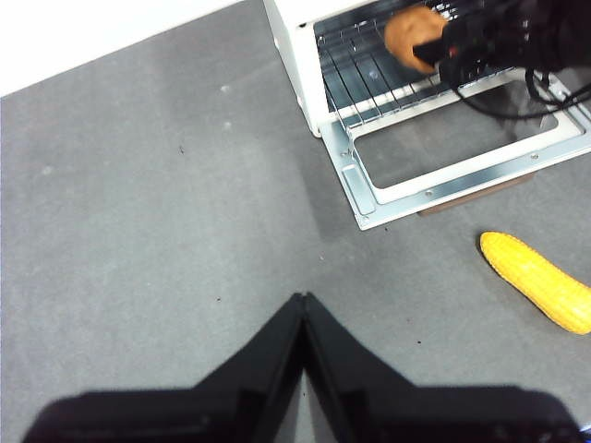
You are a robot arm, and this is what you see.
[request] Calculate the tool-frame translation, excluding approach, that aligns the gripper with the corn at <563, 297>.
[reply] 24.4 centimetres to the right; 13.4 centimetres down
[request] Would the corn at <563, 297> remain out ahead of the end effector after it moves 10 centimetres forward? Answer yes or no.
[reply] yes
